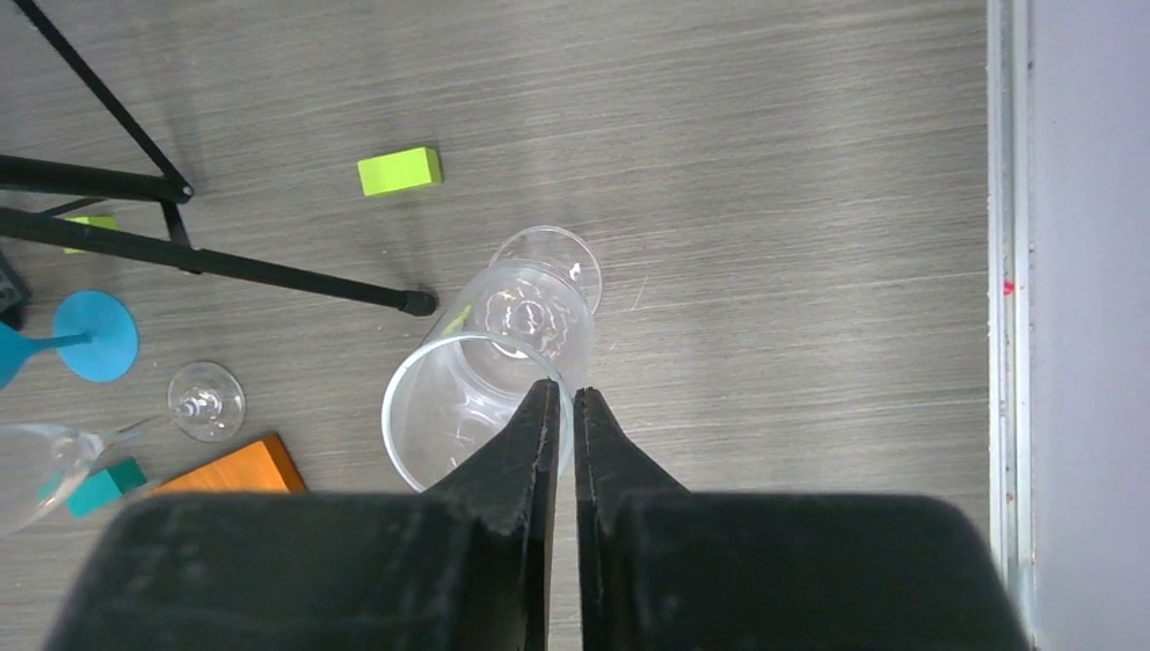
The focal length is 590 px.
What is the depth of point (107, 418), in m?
0.48
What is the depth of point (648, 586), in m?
0.03
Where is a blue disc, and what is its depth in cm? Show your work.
Location: (94, 315)
Edges: (95, 290), (95, 381)
Size in the image = 381 - 290 = 91 px
Actual size ≈ 7.5 cm
Distance from the camera = focal length × actual size / size in the image = 590 × 7.5 / 91 = 48.6 cm
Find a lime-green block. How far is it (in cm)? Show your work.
Location: (393, 172)
Edges: (361, 178), (438, 163)
Size in the image = √((438 - 361)² + (178 - 163)²) = 78 px
Actual size ≈ 5.5 cm
Distance from the camera = focal length × actual size / size in the image = 590 × 5.5 / 78 = 41.6 cm
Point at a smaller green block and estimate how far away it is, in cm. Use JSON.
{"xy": [121, 478], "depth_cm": 46.9}
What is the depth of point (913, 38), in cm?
38.0
